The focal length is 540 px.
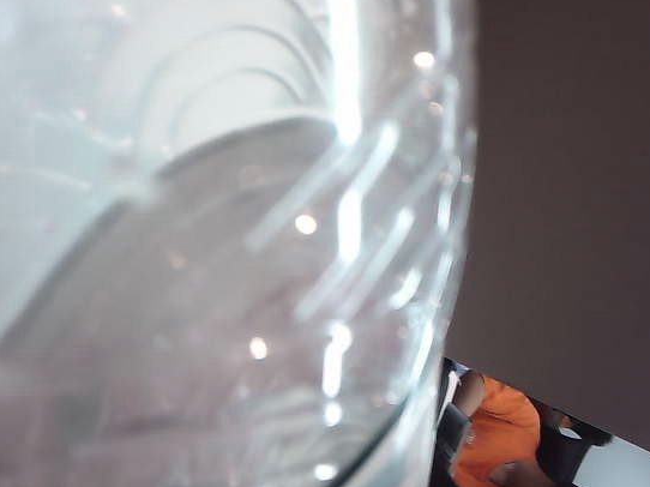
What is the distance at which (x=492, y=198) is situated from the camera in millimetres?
493

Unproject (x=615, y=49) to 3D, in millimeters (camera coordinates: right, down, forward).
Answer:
(215, -143, 402)

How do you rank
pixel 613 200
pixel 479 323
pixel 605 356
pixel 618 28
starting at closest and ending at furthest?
pixel 618 28, pixel 613 200, pixel 605 356, pixel 479 323

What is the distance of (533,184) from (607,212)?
62 millimetres

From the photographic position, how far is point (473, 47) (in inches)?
18.15

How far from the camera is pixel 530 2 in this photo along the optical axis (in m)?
0.427

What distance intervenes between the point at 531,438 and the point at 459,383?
1.339 feet

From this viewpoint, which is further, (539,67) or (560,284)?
(560,284)

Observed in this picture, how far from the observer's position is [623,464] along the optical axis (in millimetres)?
2258

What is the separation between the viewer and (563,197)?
1.498ft

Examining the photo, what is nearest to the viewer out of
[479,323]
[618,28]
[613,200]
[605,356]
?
[618,28]

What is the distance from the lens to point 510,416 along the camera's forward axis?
5.572 ft

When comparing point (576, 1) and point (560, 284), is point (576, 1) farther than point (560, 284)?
No

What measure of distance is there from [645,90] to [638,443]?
12.25 inches

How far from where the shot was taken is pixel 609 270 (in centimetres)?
45.4

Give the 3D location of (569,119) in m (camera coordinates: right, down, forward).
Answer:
(0.195, -0.099, 0.436)

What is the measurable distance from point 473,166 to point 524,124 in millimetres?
57

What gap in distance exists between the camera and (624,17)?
0.393 meters

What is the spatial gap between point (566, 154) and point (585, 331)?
0.160m

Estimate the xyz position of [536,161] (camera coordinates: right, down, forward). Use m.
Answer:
(0.179, -0.069, 0.461)

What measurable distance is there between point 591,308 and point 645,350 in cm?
5.3

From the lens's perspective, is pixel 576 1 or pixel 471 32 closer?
pixel 576 1

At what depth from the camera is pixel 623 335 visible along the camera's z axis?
1.527 feet
